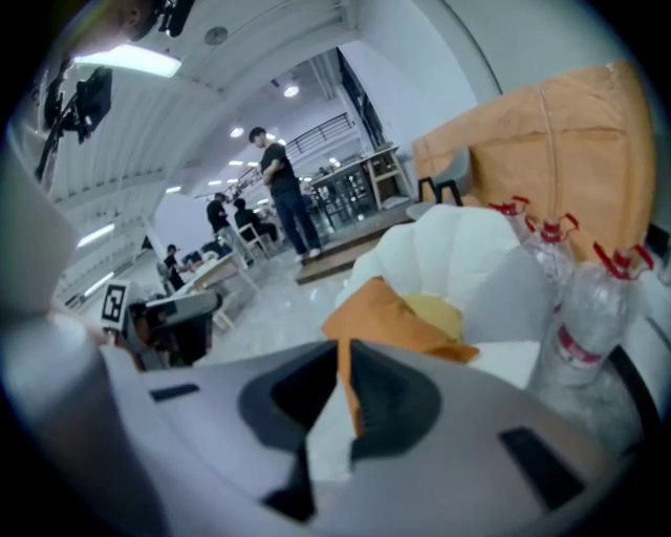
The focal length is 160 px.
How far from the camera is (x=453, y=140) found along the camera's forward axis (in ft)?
2.647

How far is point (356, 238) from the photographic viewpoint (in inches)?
71.94

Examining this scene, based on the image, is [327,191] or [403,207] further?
[327,191]

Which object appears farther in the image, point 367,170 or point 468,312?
point 367,170

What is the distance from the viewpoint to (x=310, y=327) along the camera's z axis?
3.778 ft

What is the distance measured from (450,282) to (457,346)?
330 millimetres

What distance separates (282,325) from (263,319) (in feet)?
1.206

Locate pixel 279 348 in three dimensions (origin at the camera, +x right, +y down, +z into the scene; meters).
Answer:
(-0.454, 0.647, 1.080)

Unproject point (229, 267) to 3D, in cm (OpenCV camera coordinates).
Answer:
(-153.5, 5.5, 195.0)

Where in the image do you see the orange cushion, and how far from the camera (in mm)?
(394,314), 449 mm

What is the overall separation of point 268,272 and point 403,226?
2440mm

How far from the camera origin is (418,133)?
1.306 metres

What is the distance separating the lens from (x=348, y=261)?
163.7 cm

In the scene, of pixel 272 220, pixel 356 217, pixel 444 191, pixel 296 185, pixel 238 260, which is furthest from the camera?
pixel 272 220

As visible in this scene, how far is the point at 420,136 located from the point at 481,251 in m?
1.646

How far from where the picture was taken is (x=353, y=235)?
1.920 metres

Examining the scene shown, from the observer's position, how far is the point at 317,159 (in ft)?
19.180

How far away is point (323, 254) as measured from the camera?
1.969 m
